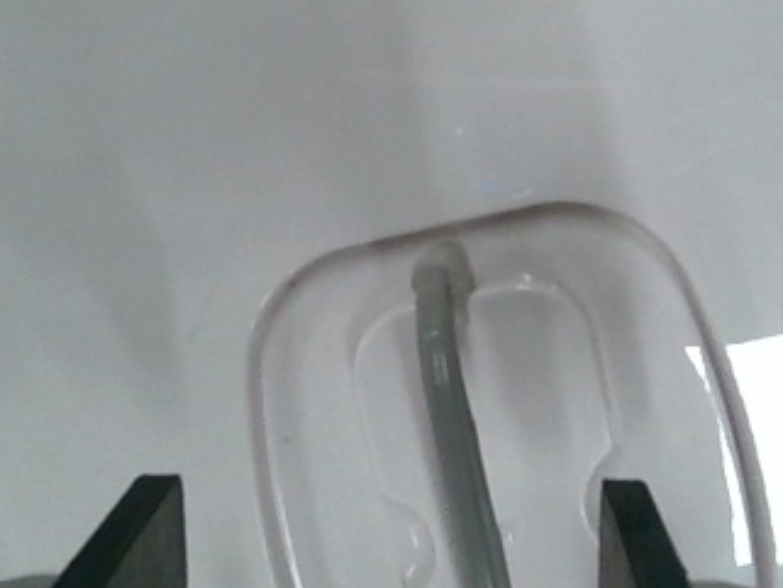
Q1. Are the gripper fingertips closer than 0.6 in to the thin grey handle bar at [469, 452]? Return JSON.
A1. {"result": false}

